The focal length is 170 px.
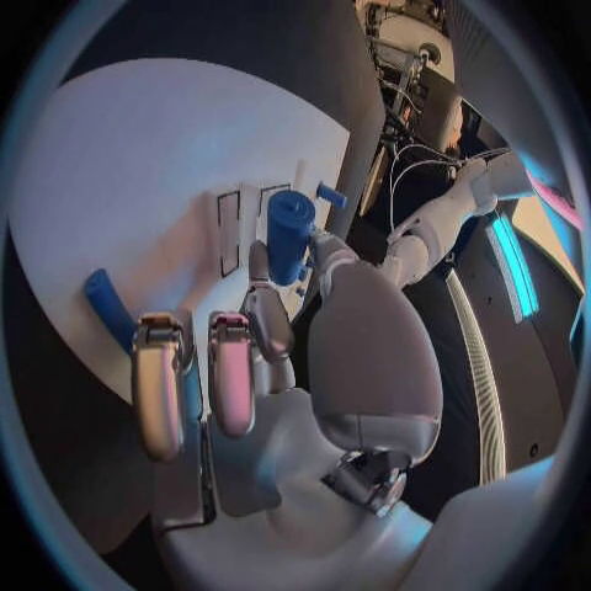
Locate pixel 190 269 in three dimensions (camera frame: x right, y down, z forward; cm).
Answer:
(-7.3, -1.5, 10.7)

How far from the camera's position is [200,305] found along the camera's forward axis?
0.428ft

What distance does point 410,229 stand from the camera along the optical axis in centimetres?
32.5

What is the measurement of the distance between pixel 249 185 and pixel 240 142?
0.030 m

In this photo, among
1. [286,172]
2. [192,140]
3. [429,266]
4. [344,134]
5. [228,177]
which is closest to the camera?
[192,140]

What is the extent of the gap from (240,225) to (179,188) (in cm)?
5.0

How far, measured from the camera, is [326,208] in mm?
303

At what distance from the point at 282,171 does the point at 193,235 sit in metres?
0.099

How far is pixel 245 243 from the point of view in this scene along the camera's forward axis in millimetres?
131

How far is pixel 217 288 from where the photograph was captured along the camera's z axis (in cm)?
14.2

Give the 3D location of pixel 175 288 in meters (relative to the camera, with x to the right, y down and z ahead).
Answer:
(-0.083, -0.004, 0.102)

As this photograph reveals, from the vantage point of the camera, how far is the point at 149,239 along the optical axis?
72 mm

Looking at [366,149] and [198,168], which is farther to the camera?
[366,149]

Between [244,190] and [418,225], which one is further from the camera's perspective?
[418,225]

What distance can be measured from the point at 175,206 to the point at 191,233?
20 mm

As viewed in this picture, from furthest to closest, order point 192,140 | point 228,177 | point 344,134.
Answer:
point 344,134 > point 228,177 > point 192,140

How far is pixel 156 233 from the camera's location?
7.5cm

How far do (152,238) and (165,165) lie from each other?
0.110 feet

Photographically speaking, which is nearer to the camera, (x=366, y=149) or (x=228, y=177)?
(x=228, y=177)

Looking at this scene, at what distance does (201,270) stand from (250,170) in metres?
0.073

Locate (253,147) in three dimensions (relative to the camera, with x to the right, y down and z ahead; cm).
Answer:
(-2.9, -9.0, 10.5)

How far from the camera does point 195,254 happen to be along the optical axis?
0.106 meters

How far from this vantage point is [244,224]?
0.120m
